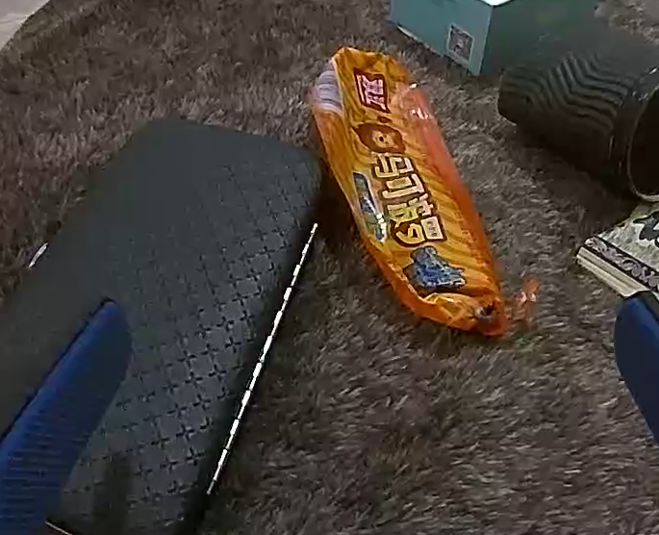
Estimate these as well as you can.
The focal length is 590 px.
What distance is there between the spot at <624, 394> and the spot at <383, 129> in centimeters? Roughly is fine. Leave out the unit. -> 14
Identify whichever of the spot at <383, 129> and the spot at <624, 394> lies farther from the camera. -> spot at <383, 129>
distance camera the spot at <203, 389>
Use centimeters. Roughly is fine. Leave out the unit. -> 15
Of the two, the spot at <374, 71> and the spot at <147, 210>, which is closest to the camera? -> spot at <147, 210>
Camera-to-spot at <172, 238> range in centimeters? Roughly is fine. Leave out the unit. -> 19
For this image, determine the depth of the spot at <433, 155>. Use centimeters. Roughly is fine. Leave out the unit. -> 23
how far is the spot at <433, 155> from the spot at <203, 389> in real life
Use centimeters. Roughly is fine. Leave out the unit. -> 13
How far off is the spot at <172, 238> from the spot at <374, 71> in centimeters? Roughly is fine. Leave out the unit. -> 13
